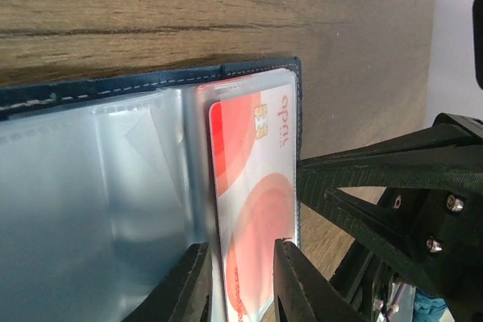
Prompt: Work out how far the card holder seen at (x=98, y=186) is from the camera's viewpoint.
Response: About 7.2 cm.

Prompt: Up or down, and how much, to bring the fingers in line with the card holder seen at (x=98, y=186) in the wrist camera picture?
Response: Up 3.3 cm.

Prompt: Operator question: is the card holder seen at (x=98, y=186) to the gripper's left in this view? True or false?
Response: True.

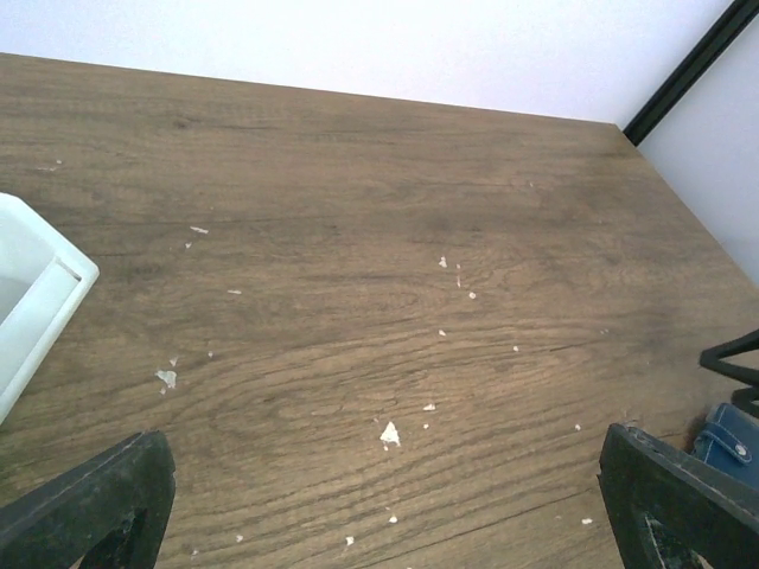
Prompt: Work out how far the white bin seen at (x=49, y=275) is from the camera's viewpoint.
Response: About 28.8 cm.

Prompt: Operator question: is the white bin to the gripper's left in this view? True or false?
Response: True.

